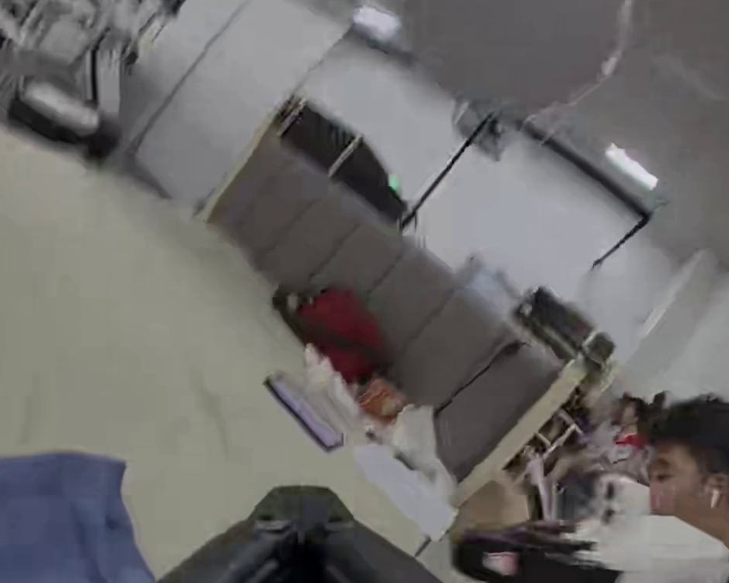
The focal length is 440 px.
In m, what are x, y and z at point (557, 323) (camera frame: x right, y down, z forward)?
(3.376, 0.534, 7.246)

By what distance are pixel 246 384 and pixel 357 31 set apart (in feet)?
28.81

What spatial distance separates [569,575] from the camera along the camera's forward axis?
0.801ft

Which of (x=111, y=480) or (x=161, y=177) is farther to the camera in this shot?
(x=161, y=177)

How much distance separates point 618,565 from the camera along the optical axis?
0.779ft

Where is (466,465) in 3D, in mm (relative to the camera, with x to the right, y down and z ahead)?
(247, 402, 963)

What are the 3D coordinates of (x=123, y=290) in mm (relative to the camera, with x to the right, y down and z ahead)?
(-364, -2, 596)

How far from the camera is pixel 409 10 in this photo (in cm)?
142.6

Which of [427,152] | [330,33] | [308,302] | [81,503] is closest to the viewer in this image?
[81,503]

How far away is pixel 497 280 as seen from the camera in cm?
716.9

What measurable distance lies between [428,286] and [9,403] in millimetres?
925

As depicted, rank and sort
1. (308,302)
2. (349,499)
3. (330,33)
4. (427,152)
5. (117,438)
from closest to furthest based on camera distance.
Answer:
1. (117,438)
2. (349,499)
3. (308,302)
4. (330,33)
5. (427,152)

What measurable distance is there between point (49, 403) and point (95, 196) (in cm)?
67.5

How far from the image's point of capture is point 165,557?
0.28m

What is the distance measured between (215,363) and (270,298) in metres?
0.51

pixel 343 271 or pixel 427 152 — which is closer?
pixel 343 271

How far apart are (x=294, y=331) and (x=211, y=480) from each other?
24.80 inches

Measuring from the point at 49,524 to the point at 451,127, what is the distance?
7.60 meters

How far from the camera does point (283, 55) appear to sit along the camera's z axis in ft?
9.21

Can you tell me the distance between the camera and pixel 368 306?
111.4 cm

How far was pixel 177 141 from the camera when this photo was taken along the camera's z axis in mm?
3009

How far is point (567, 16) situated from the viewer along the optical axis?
118.8 centimetres

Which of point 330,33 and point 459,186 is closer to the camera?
point 330,33
